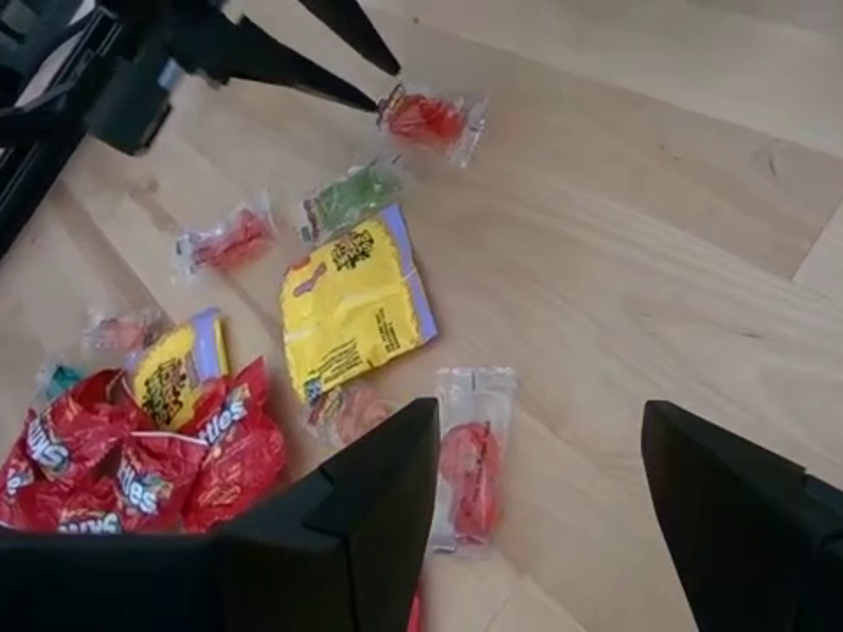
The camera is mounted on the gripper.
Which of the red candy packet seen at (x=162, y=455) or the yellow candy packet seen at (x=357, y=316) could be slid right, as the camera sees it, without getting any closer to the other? the yellow candy packet
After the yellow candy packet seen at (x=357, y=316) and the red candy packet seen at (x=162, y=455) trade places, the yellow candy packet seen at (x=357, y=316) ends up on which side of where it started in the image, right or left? left
